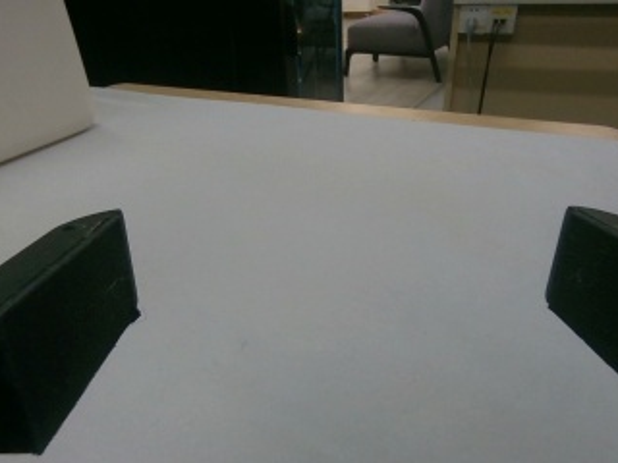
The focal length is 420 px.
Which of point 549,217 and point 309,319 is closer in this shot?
point 309,319

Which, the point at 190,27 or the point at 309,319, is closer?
the point at 309,319

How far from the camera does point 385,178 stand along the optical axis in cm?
33.5

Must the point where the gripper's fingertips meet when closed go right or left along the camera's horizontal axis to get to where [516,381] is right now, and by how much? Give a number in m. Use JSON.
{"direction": "right", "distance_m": 0.076}

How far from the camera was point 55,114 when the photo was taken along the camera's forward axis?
44.5 centimetres

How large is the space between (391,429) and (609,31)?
155.9 centimetres

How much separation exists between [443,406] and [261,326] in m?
0.090

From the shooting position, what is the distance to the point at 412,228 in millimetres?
270

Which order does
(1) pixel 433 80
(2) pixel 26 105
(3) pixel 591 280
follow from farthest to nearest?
(1) pixel 433 80 → (2) pixel 26 105 → (3) pixel 591 280

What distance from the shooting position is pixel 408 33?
279.0 centimetres

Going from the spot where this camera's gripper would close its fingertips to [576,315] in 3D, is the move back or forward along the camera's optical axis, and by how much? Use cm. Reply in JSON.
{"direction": "back", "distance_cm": 3.0}

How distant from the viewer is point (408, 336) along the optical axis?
19.5 centimetres

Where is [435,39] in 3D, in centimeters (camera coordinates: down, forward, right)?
(-132.3, 287.3, 87.1)

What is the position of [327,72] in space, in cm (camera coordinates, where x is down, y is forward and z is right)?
(-79.0, 207.8, 9.2)

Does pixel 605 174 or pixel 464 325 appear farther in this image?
pixel 605 174

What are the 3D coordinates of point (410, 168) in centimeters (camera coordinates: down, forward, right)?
(-5.2, 34.7, 8.4)

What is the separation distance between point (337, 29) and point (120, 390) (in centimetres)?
219.9

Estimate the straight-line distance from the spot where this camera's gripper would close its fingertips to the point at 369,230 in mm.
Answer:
163

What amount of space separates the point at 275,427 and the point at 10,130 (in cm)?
41.2

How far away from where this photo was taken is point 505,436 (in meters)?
0.151

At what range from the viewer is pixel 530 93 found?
1.409 metres

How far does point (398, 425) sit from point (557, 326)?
0.305 feet

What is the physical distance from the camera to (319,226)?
280 millimetres

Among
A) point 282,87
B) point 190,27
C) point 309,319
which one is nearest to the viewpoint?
point 309,319

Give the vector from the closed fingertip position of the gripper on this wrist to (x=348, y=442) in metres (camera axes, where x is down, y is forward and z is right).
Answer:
(0.071, 0.042, 0.005)

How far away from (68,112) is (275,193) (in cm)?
28.8

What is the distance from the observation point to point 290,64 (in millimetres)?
1737
